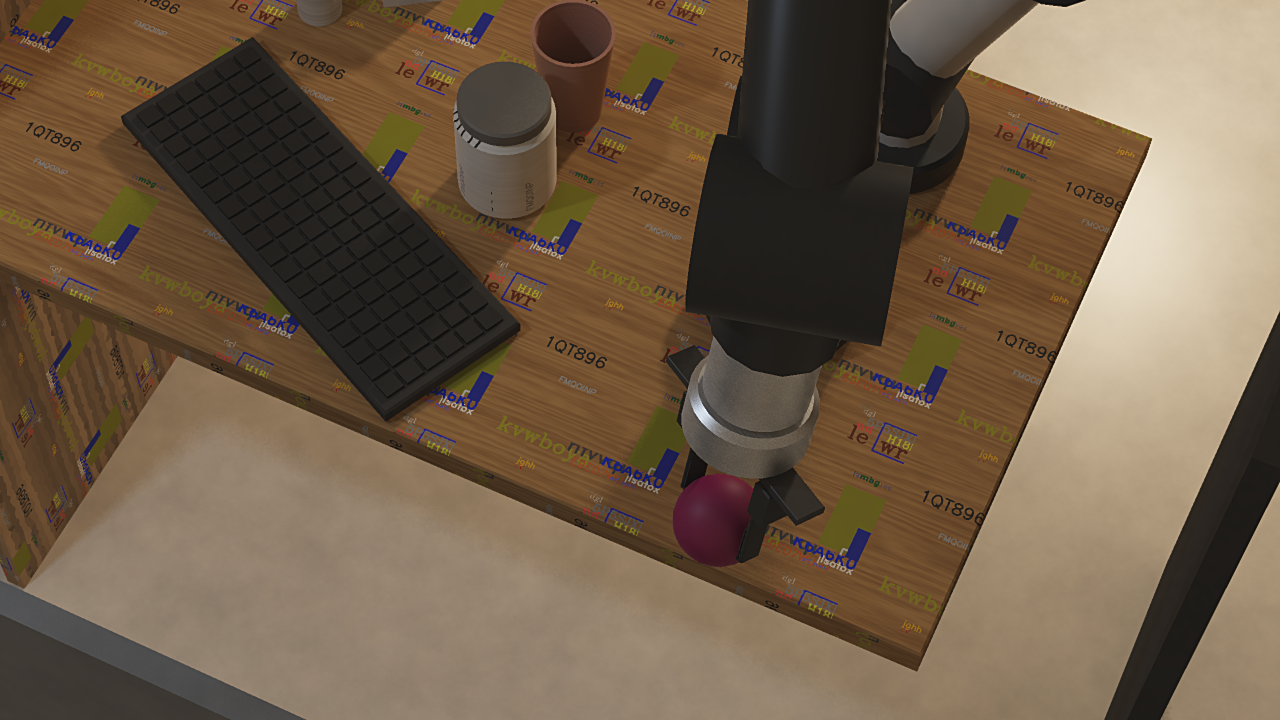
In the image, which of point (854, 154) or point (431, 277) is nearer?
point (854, 154)

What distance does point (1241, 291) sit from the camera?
281.0cm

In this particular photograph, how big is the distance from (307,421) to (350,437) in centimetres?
5.0

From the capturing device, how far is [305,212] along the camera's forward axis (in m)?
2.008

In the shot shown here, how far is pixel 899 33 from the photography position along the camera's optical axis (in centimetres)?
192.9

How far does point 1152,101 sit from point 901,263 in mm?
1028

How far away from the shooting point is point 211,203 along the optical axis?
2015mm

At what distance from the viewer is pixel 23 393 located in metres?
2.412

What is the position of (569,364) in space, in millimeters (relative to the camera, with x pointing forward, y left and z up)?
(1962, 54, -3)

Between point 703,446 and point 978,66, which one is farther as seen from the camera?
point 978,66

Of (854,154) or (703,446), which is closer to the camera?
(854,154)

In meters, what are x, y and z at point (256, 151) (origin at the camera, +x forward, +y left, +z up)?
(2.041, 0.308, 0.167)

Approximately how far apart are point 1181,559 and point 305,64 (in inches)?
32.57

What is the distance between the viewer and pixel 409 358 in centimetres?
194.5

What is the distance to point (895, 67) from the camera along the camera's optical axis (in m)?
1.924

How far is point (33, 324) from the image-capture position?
2374 mm

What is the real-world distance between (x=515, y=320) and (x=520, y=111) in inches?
6.34
